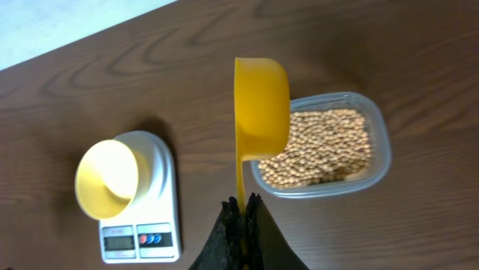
- fingertip closer (the scoop at <262, 98> or the beans at <322, 146>): the scoop
- the bowl at <108, 180> offset from gripper (L/R): 218 mm left
- jaw tips to the bowl at <108, 180> forward along the gripper's axis: 264 mm
